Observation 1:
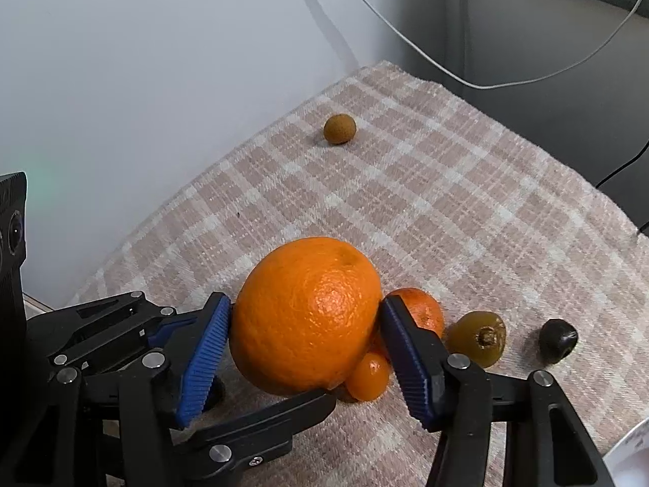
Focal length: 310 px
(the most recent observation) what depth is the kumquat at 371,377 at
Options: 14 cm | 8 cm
14 cm
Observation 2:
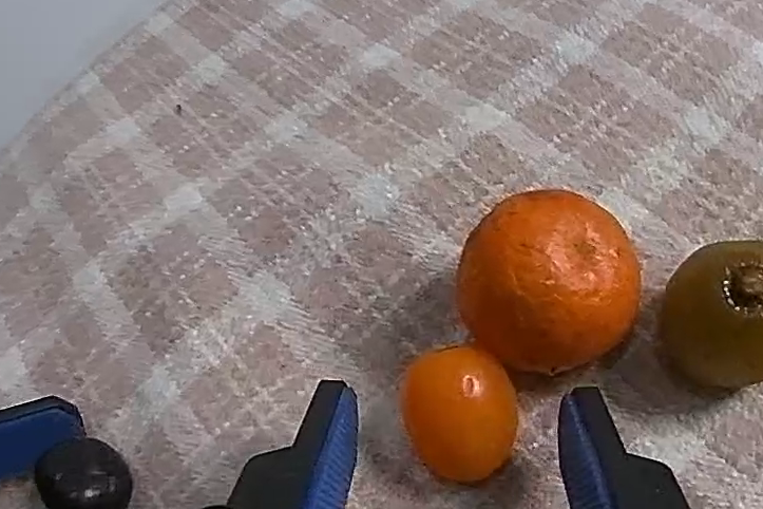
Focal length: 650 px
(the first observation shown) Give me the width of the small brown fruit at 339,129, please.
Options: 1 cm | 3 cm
3 cm
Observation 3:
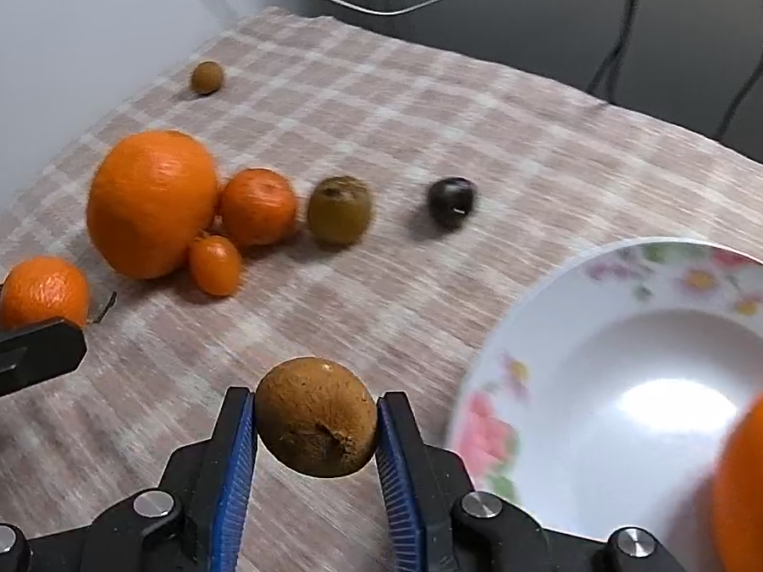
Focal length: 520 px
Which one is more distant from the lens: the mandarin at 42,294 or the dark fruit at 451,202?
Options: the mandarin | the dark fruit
the dark fruit
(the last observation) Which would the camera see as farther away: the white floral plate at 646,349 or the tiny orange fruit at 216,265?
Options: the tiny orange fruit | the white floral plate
the tiny orange fruit
